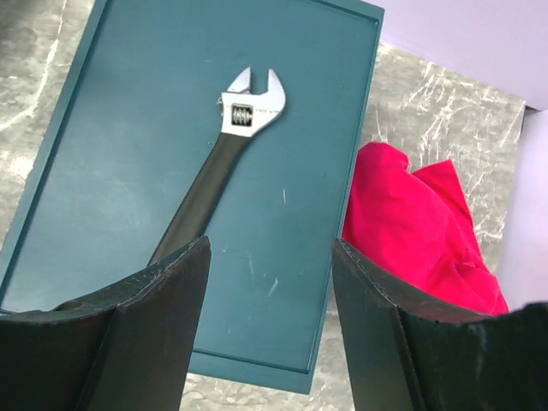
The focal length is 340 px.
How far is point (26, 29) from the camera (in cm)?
40.7
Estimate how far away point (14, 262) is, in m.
0.23
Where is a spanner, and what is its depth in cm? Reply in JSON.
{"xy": [248, 113], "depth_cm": 25.9}
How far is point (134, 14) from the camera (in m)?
0.27
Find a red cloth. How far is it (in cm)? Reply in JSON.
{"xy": [408, 222], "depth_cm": 37.2}
